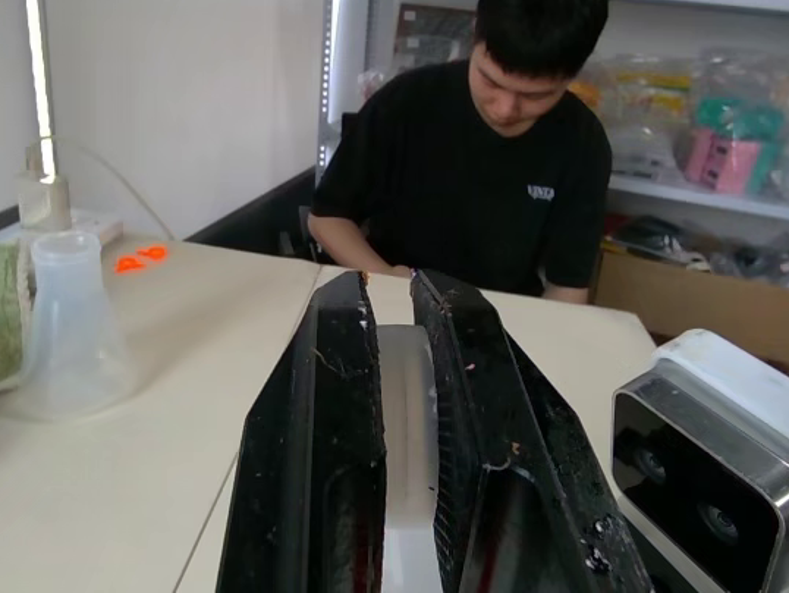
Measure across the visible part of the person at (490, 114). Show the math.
Real size ≈ 39.7 cm
Endpoints: (371, 96), (603, 131)
Apparent size = √((603 - 371)² + (131 - 96)²) = 235 px
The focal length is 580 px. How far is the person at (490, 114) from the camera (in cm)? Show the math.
Depth = focal length × real size / apparent size = 580 × 39.7 / 235 = 98.0 cm
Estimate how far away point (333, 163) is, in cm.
102.9
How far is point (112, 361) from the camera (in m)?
0.467
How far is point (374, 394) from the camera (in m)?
0.066
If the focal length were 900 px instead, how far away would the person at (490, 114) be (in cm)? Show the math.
Depth = focal length × real size / apparent size = 900 × 39.7 / 235 = 152.0 cm
